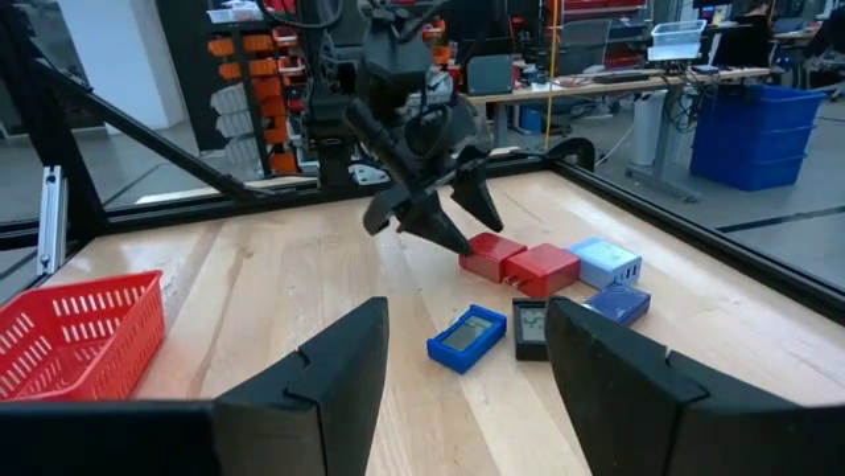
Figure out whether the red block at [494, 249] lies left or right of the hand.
Right
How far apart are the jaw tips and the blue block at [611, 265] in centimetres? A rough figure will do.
32 cm
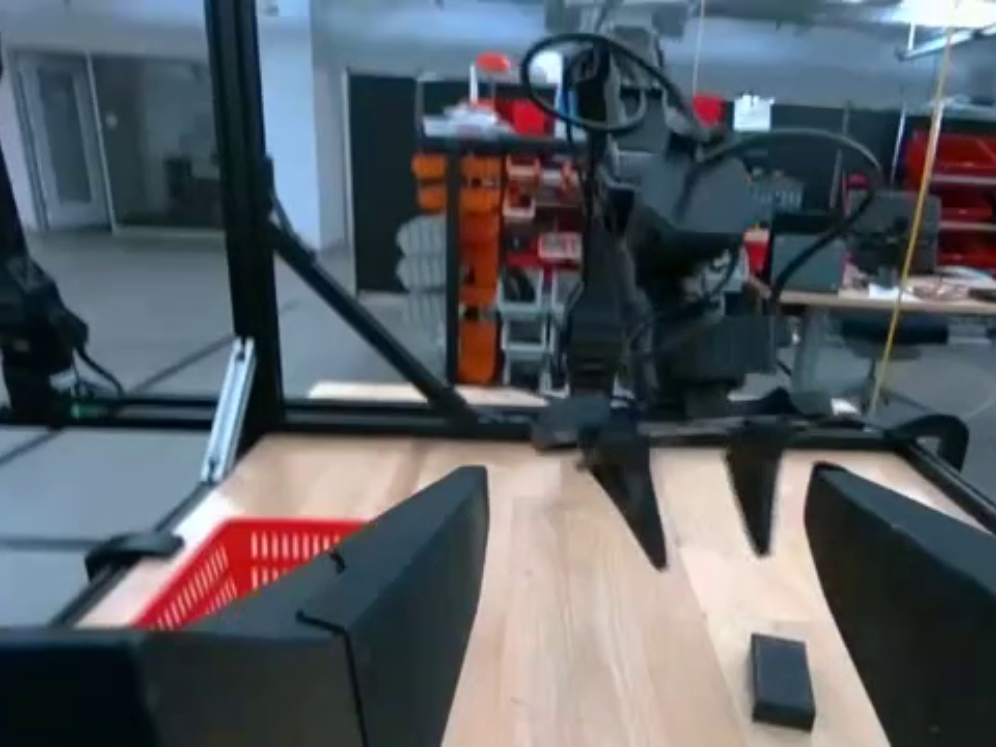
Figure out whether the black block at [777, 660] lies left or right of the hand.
Right
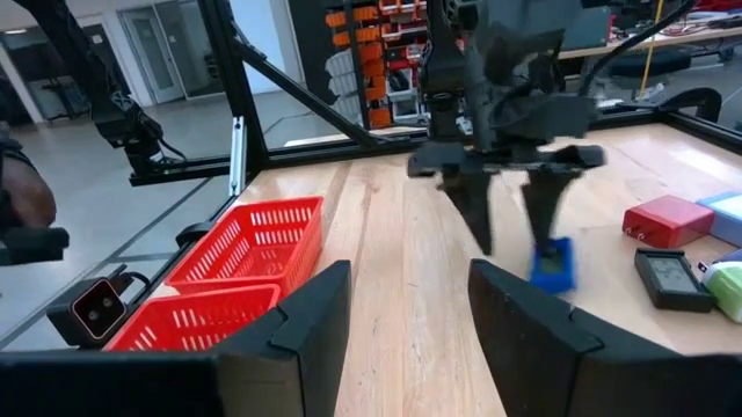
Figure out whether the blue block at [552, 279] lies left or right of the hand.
Right
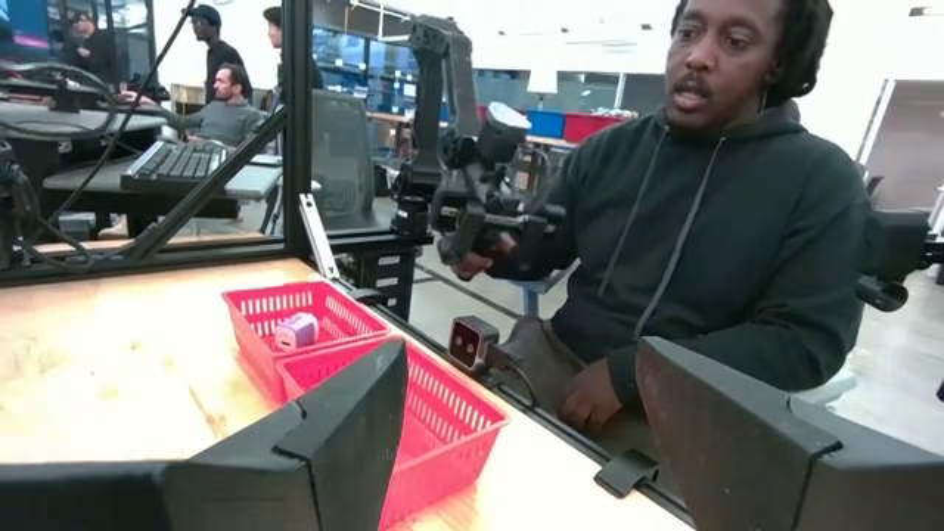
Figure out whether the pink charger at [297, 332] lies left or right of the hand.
Left
